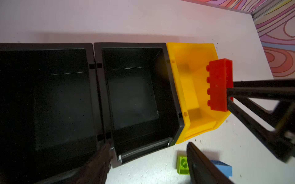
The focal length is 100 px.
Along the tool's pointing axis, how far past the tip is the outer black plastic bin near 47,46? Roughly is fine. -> 8 centimeters.
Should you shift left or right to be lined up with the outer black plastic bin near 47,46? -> Left.
